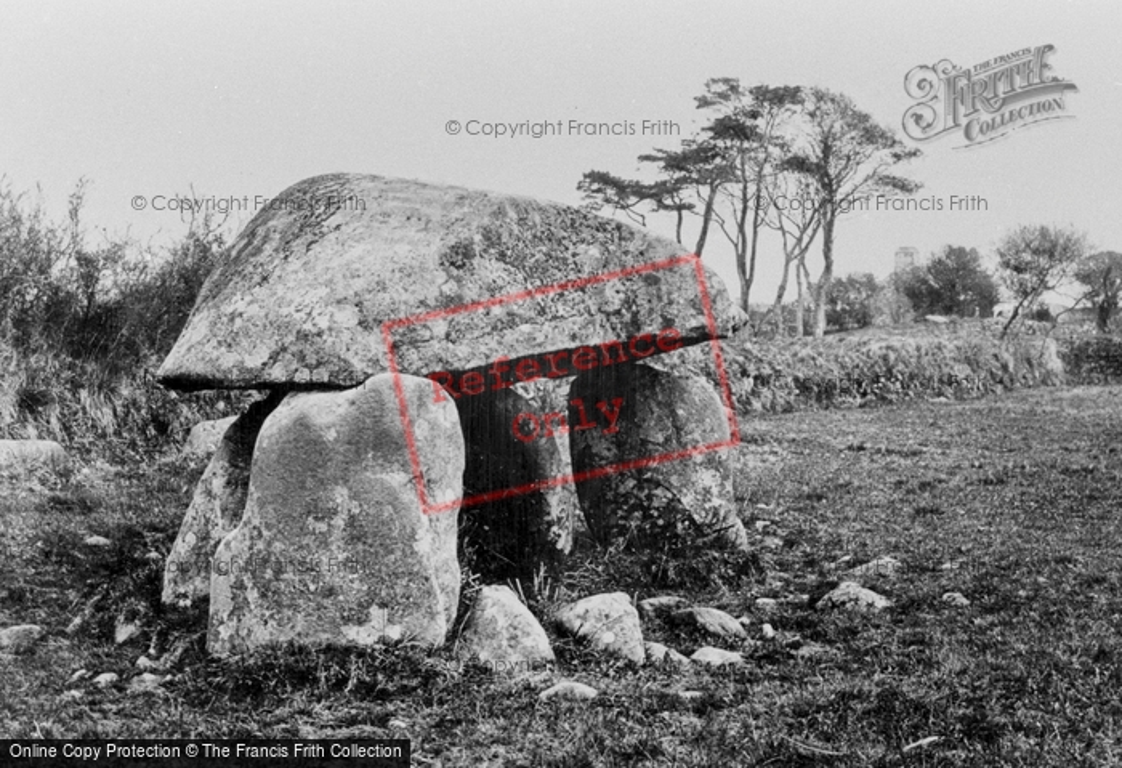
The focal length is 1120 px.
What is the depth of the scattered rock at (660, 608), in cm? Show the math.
Edges: (639, 610), (688, 602)
Physical size: about 33.2 cm
Apparent size = sqrt((688 - 639)^2 + (610 - 602)^2) = 50 px
Distance from the camera = focal length * physical size / apparent size = 1120 * 33.2 / 50 = 743.7 cm
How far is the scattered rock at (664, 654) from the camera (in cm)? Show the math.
Edges: (645, 651), (690, 661)
Physical size: about 26.6 cm
Apparent size = sqrt((690 - 645)^2 + (661 - 651)^2) = 46 px
Distance from the camera = focal length * physical size / apparent size = 1120 * 26.6 / 46 = 647.7 cm
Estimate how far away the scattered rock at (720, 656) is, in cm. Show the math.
Edges: (691, 654), (743, 662)
Physical size: about 30.1 cm
Apparent size = sqrt((743 - 691)^2 + (662 - 654)^2) = 53 px
Distance from the camera = focal length * physical size / apparent size = 1120 * 30.1 / 53 = 636.1 cm
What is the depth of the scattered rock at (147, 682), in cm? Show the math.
Edges: (129, 682), (163, 682)
Physical size: about 18.4 cm
Apparent size = 163 - 129 = 34 px
Distance from the camera = focal length * physical size / apparent size = 1120 * 18.4 / 34 = 606.1 cm
